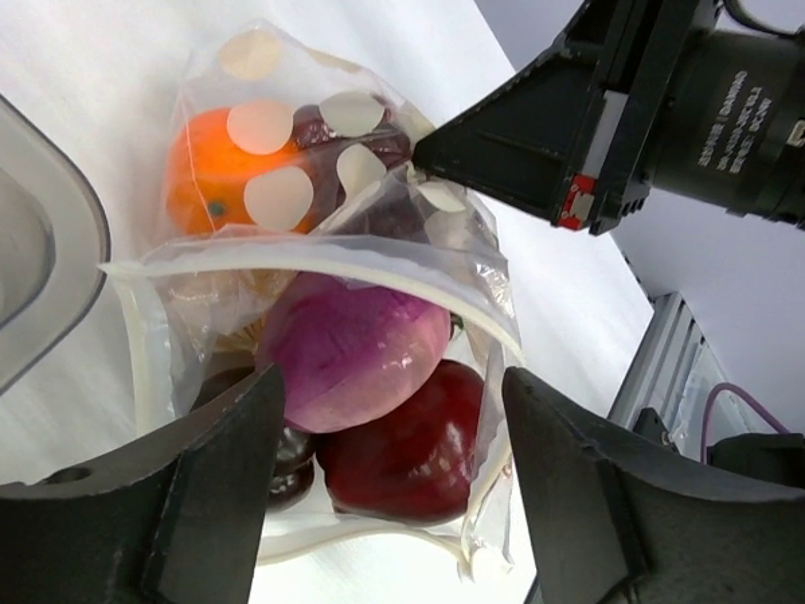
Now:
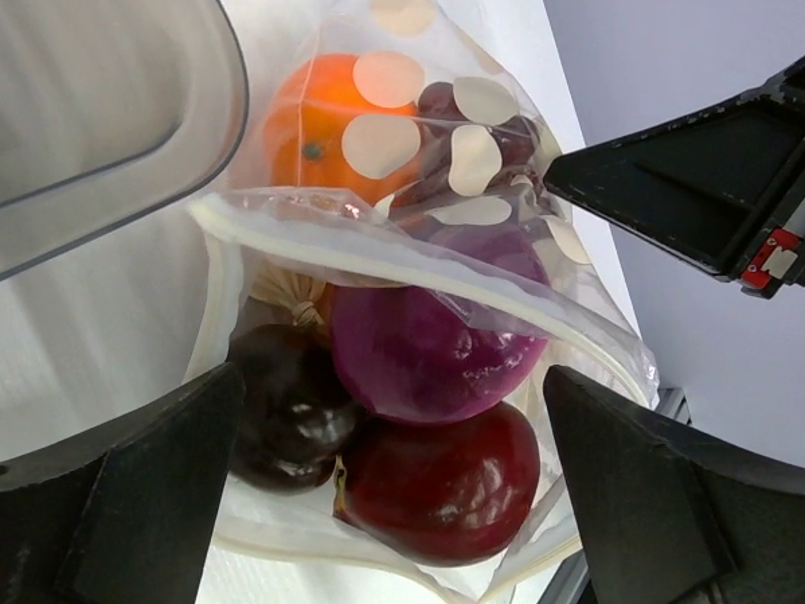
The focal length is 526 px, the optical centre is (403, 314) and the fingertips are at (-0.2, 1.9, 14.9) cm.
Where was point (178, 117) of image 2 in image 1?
[51, 256]
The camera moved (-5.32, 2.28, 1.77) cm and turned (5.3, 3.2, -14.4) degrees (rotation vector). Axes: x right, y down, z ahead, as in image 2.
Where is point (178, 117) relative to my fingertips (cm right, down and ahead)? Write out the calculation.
Same point in image 1: (51, 256)
Lens distortion: small
Corrected for the turn = (51, 256) rotated by (-5.3, -3.2, 14.4) degrees = (33, 212)
Shift in x = 33 - 178 = -145 px
Pixels from centre = 33 - 403 = -370 px
Depth = (focal length * move right - pixels from centre * move ahead) / shift = (526 * (-5.32) - (-370) * 1.77) / (-145) = (-2798.32 - (-654.9)) / (-145) = -2143.42 / (-145) = 14.8 cm
Right of the camera = (x - centre x) * depth / focal length = (178 - 403) * 14.8 / 526 = -6.3 cm
Down from the camera = (y - centre y) * depth / focal length = (117 - 314) * 14.8 / 526 = -5.5 cm
Offset = (right, down, depth) - fingertips = (-6.3, -5.5, 14.8) - (-0.2, 1.9, 14.9) = (-6.1, -7.4, -0.1) cm
Between the fingers? no
